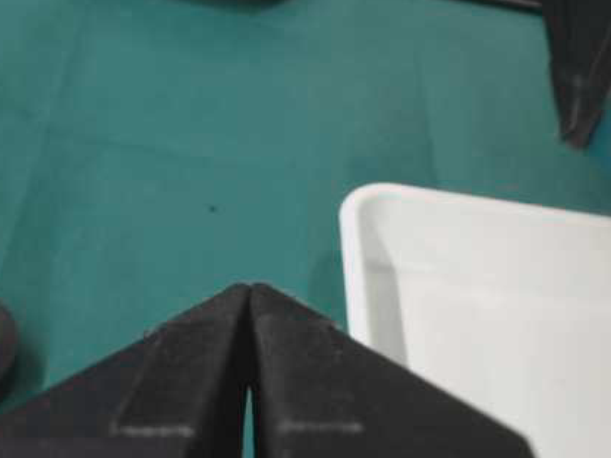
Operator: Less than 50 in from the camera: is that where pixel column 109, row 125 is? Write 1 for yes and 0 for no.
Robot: 1
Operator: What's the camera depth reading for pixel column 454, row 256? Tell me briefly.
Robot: It's 20.5 in away.
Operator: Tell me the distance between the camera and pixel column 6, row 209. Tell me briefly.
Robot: 19.1 in or so.
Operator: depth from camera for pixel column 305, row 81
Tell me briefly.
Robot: The camera is 25.0 in from pixel column 305, row 81.
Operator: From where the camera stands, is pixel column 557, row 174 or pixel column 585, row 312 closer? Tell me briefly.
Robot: The nearer one is pixel column 585, row 312.
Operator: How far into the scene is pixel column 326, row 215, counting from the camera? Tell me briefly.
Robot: Maybe 21.3 in.
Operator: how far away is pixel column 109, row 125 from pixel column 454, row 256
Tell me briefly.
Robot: Straight line: 8.3 in.
